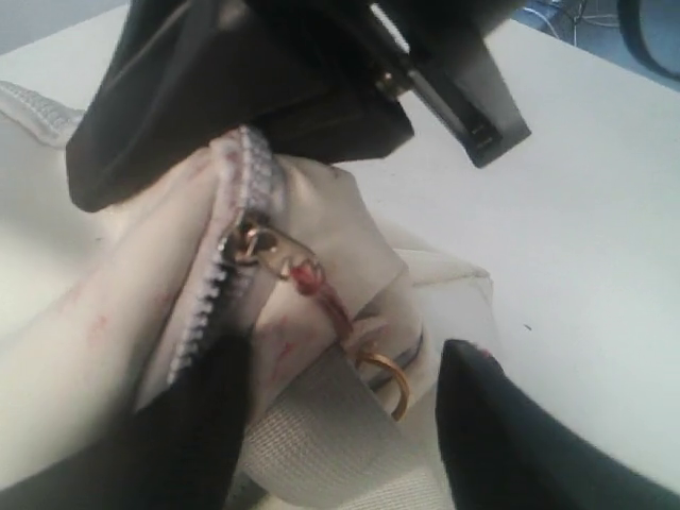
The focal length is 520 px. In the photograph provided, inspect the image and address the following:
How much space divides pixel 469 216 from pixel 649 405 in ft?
0.489

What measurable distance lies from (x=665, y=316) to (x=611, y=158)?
0.140 metres

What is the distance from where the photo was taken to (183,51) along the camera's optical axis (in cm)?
8.8

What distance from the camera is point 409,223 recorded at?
347 mm

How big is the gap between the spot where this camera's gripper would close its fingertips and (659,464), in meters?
0.228

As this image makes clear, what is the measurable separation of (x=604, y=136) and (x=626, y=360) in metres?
0.204

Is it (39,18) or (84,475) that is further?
(39,18)

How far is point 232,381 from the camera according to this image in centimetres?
10.0

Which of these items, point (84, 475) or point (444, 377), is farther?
point (444, 377)

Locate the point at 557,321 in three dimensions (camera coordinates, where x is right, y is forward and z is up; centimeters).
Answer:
(12.9, 30.9, -5.3)

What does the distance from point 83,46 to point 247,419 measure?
428 millimetres

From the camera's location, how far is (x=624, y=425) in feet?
0.894

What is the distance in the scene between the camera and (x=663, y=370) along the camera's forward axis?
29.6cm

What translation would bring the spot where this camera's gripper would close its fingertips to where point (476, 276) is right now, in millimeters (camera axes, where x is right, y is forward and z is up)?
(83, 202, 4)

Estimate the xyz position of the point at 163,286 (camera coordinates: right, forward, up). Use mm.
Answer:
(-32, 94, -10)

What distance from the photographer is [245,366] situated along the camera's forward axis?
0.106 m

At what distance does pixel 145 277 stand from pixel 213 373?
0.021 meters

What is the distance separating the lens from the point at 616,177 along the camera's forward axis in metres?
0.396

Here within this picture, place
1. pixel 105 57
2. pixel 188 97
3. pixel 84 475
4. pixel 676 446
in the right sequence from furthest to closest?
pixel 105 57 > pixel 676 446 > pixel 188 97 > pixel 84 475

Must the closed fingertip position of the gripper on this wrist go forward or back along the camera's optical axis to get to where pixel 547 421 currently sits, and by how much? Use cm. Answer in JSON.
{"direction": "back", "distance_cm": 3.5}

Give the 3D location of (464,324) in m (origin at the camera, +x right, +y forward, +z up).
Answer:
(0.072, 0.298, -0.053)

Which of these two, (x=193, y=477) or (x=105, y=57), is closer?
(x=193, y=477)

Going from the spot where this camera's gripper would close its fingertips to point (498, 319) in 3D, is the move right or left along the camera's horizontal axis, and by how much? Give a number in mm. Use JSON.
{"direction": "right", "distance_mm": 92}

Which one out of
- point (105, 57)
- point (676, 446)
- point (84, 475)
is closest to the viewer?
point (84, 475)

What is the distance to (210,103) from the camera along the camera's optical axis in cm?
9.2

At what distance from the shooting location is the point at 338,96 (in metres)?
0.096
